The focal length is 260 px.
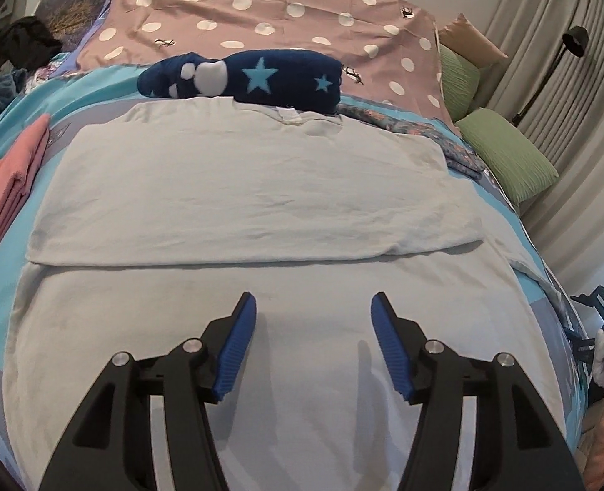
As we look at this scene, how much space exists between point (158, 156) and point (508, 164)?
3.769 ft

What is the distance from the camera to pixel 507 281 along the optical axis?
198 mm

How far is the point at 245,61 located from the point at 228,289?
0.342 meters

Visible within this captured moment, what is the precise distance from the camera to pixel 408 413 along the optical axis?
0.366 feet

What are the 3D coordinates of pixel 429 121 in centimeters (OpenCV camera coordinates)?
(40.6, -39.2, 67.4)

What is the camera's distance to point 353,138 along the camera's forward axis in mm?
294

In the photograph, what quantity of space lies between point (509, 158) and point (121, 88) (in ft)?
4.264

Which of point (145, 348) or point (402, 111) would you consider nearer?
point (145, 348)

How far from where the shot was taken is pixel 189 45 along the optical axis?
49.4cm

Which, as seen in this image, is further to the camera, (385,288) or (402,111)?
(402,111)

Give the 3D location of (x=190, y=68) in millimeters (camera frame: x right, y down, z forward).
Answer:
(-180, -273, 304)

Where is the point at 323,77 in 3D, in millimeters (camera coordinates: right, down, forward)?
(28, -238, 308)

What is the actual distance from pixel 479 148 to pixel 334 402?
3.972 ft

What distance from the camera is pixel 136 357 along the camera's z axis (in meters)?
0.098

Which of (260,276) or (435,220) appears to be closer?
(260,276)

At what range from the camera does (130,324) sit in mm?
107

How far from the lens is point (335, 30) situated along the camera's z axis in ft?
2.288

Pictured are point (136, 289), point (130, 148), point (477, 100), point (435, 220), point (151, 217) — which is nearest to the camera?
point (136, 289)

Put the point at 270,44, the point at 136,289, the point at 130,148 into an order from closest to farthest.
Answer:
1. the point at 136,289
2. the point at 130,148
3. the point at 270,44

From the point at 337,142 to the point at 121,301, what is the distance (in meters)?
0.262

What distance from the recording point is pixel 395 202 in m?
0.229

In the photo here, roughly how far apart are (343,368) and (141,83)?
0.495m

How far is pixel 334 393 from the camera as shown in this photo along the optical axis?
114 millimetres
